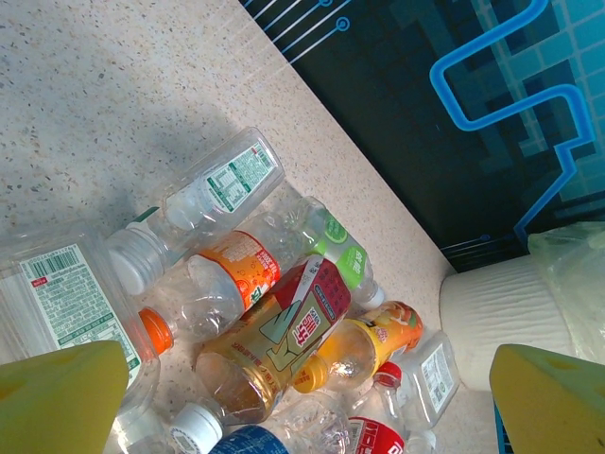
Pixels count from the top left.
### Please determine whether the point at x=60, y=35 is closer to the camera than the point at x=55, y=415.
no

### Which one is farther, camera-wise: the point at x=353, y=304 or the point at x=363, y=355? Answer in a sentence.
Between the point at x=353, y=304 and the point at x=363, y=355, the greater distance from the camera belongs to the point at x=353, y=304.

### Say whether the point at x=326, y=16 is located less than 8 inches from the camera that shot this.
no

### Is the camera more than 30 inches away from the point at x=216, y=44?
no

### Distance, the point at x=216, y=44 to the point at x=326, y=16? Answer in a sentence.
The point at x=216, y=44 and the point at x=326, y=16 are 6.1 inches apart.

